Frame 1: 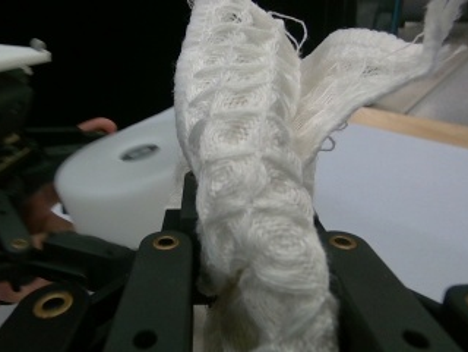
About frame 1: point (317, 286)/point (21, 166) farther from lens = point (21, 166)
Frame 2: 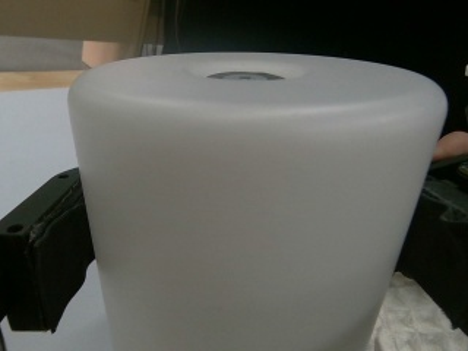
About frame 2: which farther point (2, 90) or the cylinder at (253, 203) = point (2, 90)
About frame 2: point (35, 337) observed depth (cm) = 16
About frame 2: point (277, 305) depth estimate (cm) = 6
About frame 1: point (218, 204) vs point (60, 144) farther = point (60, 144)
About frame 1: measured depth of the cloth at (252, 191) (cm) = 7
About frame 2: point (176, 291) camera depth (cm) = 6
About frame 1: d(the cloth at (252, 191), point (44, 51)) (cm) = 16
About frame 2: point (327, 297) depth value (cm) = 7
